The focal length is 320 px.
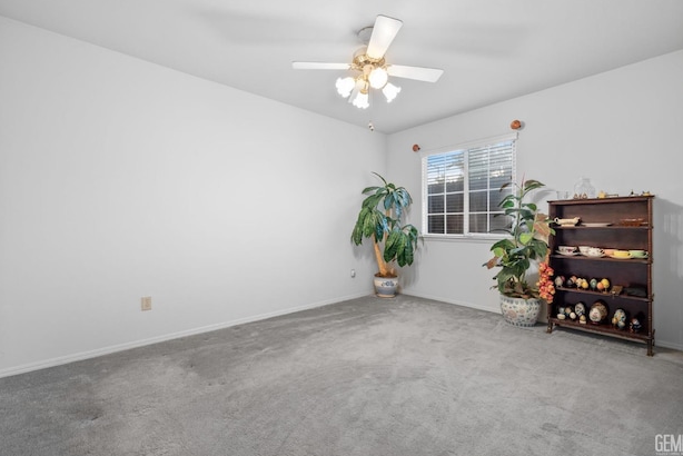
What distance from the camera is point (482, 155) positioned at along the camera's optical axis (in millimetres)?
4182

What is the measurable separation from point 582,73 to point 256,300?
13.8 feet

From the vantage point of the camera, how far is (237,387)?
2.17 m

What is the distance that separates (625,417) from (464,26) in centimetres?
276

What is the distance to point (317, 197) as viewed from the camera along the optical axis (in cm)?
439

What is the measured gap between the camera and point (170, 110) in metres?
3.13

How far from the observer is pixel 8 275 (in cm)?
237

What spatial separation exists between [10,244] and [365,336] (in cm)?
297

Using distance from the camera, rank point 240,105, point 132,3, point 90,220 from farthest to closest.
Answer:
point 240,105
point 90,220
point 132,3

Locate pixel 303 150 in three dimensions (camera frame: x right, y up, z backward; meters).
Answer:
(-0.51, 1.02, -4.23)

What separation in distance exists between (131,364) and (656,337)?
4558 mm

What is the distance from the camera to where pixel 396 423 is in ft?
5.81

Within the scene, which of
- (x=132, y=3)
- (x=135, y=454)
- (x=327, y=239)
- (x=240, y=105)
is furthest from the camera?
(x=327, y=239)

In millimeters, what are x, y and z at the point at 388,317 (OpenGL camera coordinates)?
(569, -1077, -3824)

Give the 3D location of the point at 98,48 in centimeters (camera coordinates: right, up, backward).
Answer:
(-206, 152, -272)

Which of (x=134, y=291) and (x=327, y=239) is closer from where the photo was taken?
(x=134, y=291)

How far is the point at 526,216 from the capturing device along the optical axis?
3.53 metres

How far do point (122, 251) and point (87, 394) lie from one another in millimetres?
1191

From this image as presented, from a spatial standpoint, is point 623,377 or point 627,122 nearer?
point 623,377

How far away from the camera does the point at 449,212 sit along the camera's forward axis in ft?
15.0

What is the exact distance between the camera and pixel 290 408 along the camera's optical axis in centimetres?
192

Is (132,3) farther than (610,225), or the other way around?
(610,225)

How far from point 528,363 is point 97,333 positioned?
141 inches
